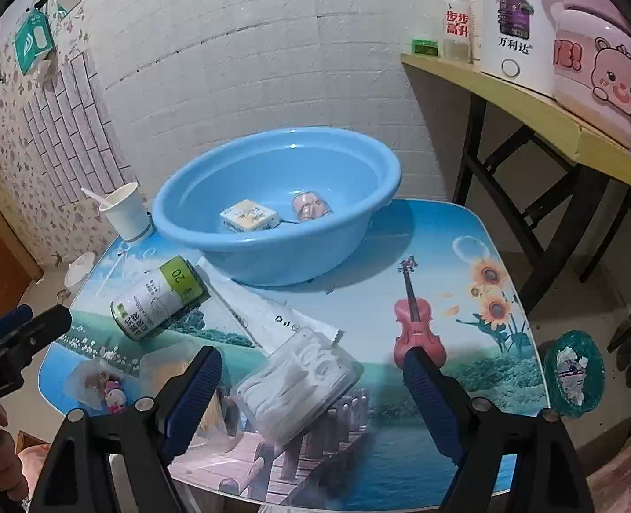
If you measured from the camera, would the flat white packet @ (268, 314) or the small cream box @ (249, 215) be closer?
Pretty sure it's the flat white packet.

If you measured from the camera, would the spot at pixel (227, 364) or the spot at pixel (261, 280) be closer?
Pretty sure it's the spot at pixel (227, 364).

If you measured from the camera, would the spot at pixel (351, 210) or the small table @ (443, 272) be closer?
Pretty sure it's the spot at pixel (351, 210).

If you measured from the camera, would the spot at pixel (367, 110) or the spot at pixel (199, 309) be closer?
Pretty sure it's the spot at pixel (199, 309).

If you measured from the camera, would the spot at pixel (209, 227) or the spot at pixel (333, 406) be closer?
Pretty sure it's the spot at pixel (333, 406).

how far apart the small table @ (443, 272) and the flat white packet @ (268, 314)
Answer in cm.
Just about 18.2 cm.

